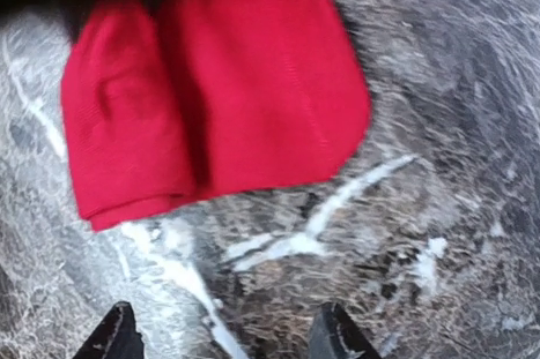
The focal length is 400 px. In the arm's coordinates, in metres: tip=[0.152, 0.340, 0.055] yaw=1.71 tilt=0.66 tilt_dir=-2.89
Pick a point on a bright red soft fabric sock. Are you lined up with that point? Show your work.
Bright red soft fabric sock: at (242, 96)
Going straight down, the gripper lands at: (240, 282)
Gap right in the picture ≈ 0.001 m
Gap up in the picture ≈ 0.059 m
Picture right, in the arm's axes = (cos(yaw), sin(yaw)) = (cos(1.71), sin(1.71)) = (-0.139, 0.990)
Picture up, in the arm's axes = (-sin(yaw), cos(yaw)) = (-0.990, -0.139)
Move = gap right × picture right + gap up × picture up = 0.001 × (-0.139, 0.990) + 0.059 × (-0.990, -0.139) = (-0.059, -0.007) m
Goal = tip + move = (0.152, 0.340) + (-0.059, -0.007) = (0.093, 0.333) m
Distance to move = √((-0.059)² + (-0.007)²) = 0.059 m
Lined up (within 0.02 m)? 0.059 ≥ 0.02, so no
